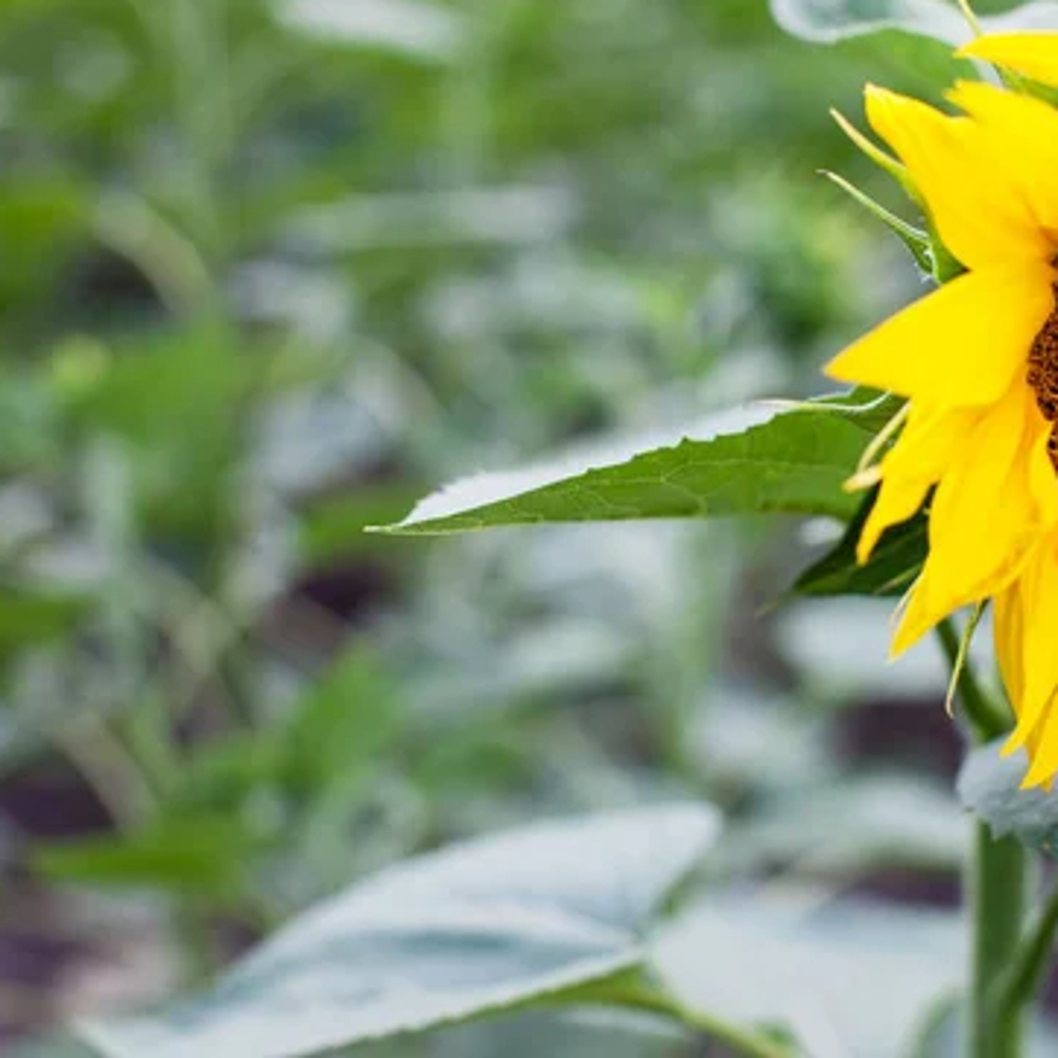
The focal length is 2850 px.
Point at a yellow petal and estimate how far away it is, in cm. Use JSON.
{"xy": [980, 518], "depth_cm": 59.8}
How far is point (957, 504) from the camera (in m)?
0.595
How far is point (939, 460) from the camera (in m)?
0.591
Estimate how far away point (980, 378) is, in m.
0.593
